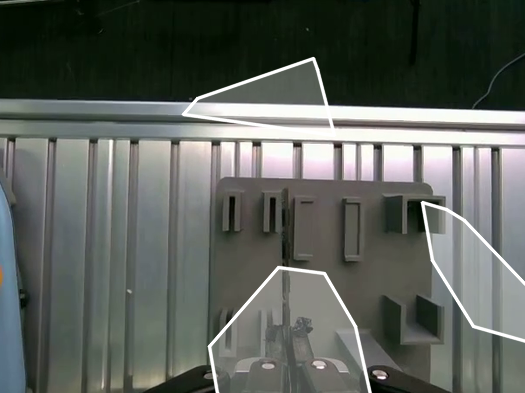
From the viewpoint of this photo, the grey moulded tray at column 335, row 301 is 323 millimetres away.
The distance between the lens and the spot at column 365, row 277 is 324 millimetres.
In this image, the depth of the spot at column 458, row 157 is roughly 340 millimetres.
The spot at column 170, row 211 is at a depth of 329 millimetres.
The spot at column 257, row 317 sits 321 millimetres from the camera.
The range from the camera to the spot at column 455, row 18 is 1201 millimetres.
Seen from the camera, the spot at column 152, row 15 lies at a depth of 1145 millimetres.
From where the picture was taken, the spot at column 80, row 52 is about 1136 millimetres away.
